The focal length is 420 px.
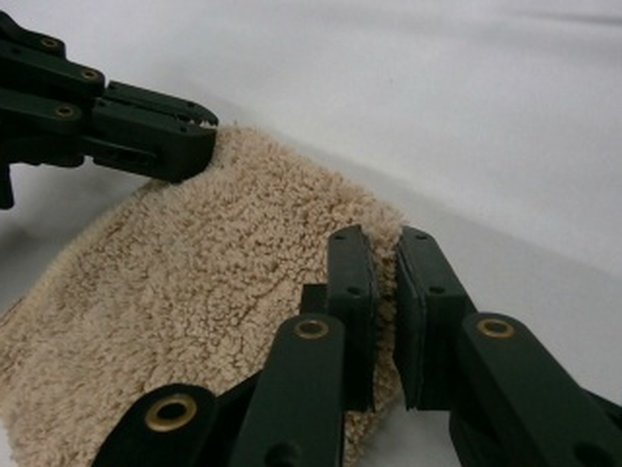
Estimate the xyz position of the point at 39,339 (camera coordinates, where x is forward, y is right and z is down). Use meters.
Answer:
(0.144, -0.089, 0.035)

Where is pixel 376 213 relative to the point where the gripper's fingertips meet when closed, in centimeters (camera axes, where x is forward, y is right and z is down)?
(0.1, 0.1, -1.2)

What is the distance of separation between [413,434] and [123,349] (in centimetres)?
8.1

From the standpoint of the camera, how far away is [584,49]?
0.129 m

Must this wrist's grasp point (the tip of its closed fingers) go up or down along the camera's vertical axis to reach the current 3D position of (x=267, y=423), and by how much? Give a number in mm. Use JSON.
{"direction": "down", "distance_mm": 16}

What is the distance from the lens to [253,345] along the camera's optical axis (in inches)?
3.98

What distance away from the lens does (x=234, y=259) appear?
0.124m

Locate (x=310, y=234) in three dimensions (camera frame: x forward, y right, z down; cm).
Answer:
(12.0, 0.0, 0.0)

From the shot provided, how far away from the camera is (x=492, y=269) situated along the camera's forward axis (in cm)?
11.2

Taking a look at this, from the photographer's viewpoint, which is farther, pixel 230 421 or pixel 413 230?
pixel 413 230

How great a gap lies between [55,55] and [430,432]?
0.180 metres

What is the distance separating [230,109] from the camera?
19.3cm

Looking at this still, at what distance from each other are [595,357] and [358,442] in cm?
5.8

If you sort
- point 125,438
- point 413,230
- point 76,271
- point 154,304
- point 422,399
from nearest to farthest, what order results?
point 125,438, point 422,399, point 413,230, point 154,304, point 76,271

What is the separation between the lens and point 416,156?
0.138 meters

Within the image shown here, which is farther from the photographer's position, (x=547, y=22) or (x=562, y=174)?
(x=547, y=22)

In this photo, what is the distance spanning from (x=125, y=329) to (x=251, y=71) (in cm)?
13.0

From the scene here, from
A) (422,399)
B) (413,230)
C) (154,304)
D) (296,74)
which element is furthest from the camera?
(296,74)

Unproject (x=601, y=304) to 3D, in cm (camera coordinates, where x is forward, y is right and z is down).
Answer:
(9.6, 7.0, 1.7)

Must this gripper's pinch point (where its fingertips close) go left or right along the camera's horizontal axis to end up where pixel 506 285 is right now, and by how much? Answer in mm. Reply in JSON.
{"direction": "right", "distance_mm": 35}

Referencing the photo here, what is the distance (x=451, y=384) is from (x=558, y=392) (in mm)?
26

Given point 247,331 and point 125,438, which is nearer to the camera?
point 125,438

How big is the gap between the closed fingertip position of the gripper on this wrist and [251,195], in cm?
5.0

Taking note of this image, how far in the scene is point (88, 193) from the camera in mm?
213

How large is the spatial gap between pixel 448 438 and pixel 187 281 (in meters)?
0.083

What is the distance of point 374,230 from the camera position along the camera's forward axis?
108mm

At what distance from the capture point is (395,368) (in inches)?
3.52
